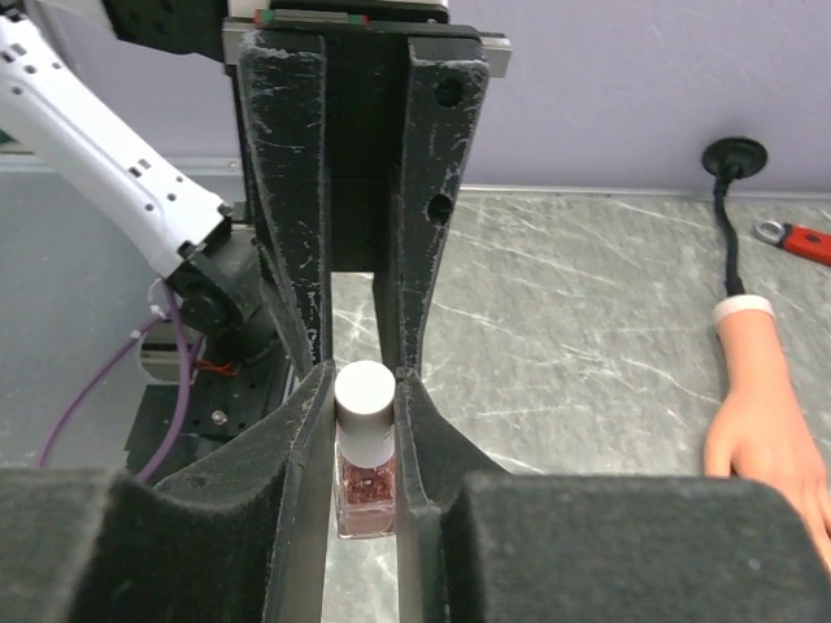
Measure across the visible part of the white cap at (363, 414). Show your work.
True span ≈ 1.1 cm
Edges: (336, 414), (392, 414)
Span in pixels = 392 - 336 = 56 px
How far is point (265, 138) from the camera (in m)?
0.149
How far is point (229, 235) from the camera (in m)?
0.438
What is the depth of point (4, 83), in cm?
36.7
